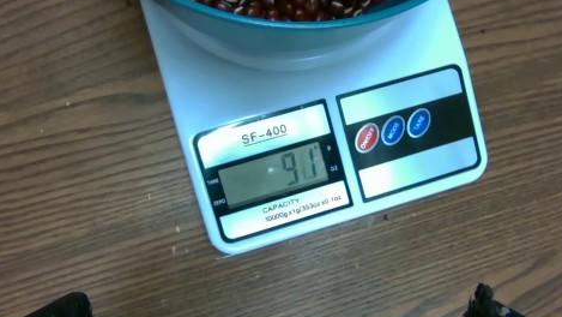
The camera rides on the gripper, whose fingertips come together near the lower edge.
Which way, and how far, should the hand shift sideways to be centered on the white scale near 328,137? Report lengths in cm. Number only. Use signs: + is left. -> -2.2
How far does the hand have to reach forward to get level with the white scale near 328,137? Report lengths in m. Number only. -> 0.114
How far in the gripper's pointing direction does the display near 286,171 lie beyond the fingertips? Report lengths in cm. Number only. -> 10.6
